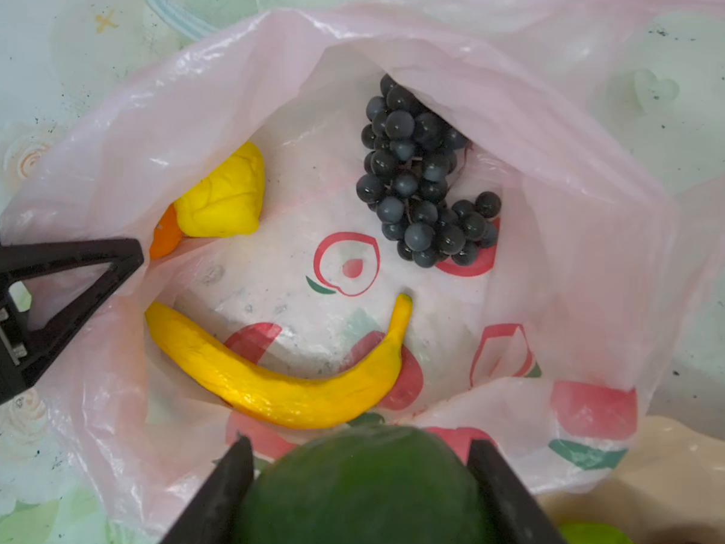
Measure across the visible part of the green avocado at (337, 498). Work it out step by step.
Real span ≈ 4.4 cm
Edge pixels: (245, 498), (481, 498)
Span in the image = 481 - 245 = 236 px
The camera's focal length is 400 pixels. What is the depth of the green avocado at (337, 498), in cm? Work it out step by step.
Distance from the camera = focal length * real span / span in the image = 400 * 4.4 / 236 = 7.5 cm
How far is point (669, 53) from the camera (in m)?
0.316
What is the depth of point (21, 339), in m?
0.185
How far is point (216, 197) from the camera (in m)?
0.261
